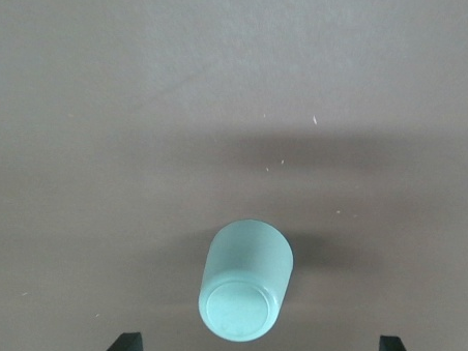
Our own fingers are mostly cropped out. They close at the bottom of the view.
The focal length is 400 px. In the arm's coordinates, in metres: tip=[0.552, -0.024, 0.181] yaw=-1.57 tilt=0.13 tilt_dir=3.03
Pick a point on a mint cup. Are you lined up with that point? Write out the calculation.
Mint cup: at (249, 268)
Where the gripper would land: (279, 214)
Error right in the picture ≈ -0.020 m
Error up in the picture ≈ -0.018 m
Picture right, in the arm's axes = (cos(yaw), sin(yaw)) = (cos(-1.57), sin(-1.57)) = (0.001, -1.000)
Picture up, in the arm's axes = (-sin(yaw), cos(yaw)) = (1.000, 0.001)
Move = error right × picture right + error up × picture up = -0.020 × (0.001, -1.000) + (-0.018) × (1.000, 0.001) = (-0.018, 0.020) m
New position = tip + move = (0.552, -0.024) + (-0.018, 0.020) = (0.534, -0.004) m
Distance to move = √((-0.018)² + 0.020²) = 0.027 m
Lined up (within 0.02 m)? 0.027 ≥ 0.02, so no
